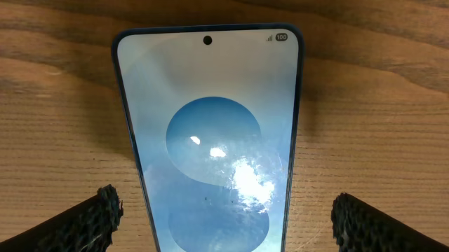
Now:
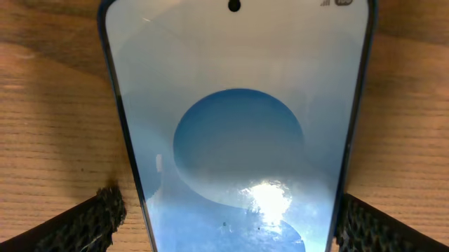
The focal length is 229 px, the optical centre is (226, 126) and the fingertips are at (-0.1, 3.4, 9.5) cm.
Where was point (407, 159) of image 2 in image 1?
[342, 146]
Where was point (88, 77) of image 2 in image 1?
[101, 88]
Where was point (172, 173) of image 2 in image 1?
[165, 159]
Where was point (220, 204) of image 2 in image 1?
[202, 183]
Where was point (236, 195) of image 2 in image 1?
[213, 175]
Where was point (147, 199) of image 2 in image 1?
[146, 180]
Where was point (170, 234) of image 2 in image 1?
[165, 208]
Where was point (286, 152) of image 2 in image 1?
[249, 142]
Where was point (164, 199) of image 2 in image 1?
[159, 179]
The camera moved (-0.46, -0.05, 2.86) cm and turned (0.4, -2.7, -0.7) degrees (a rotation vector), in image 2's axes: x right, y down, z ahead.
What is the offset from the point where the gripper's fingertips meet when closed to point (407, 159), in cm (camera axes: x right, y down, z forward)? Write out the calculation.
Match in image 1: (342, 146)
Lens distortion: small
Corrected for the turn = (342, 146) rotated by (-0.4, 2.7, 0.7) degrees = (356, 150)
Disparity in x = 356 - 407 = -51 px
Pixels from centre = 356 - 226 = 130 px
Depth = (focal length × move right - pixels from centre × move ahead) / disparity = (229 × (-0.46) - 130 × 2.86) / (-51) = (-105.34 - 371.8) / (-51) = -477.14 / (-51) = 9.4 cm
Right of the camera = (x - centre x) × depth / focal length = (407 - 226) × 9.4 / 229 = 7.4 cm
Down from the camera = (y - centre y) × depth / focal length = (159 - 126) × 9.4 / 229 = 1.4 cm
From the fingertips = (right, down, depth) - fingertips = (7.4, 1.4, 9.4) - (-0.1, 3.4, 9.5) = (7.5, -2.0, -0.1) cm
Between the fingers? no
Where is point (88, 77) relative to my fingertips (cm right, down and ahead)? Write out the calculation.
Match in image 1: (101, 88)
Lens distortion: small
Corrected for the turn = (101, 88) rotated by (-0.4, 2.7, 0.7) degrees = (115, 89)
Disparity in x = 115 - 88 = 27 px
Pixels from centre = 115 - 226 = -111 px
Depth = (focal length × move right - pixels from centre × move ahead) / disparity = (229 × (-0.46) - (-111) × 2.86) / 27 = (-105.34 - (-317.46)) / 27 = 212.12 / 27 = 7.9 cm
Right of the camera = (x - centre x) × depth / focal length = (88 - 226) × 7.9 / 229 = -4.8 cm
Down from the camera = (y - centre y) × depth / focal length = (77 - 126) × 7.9 / 229 = -1.7 cm
From the fingertips = (right, down, depth) - fingertips = (-4.8, -1.7, 7.9) - (-0.1, 3.4, 9.5) = (-4.7, -5.1, -1.6) cm
Between the fingers? no
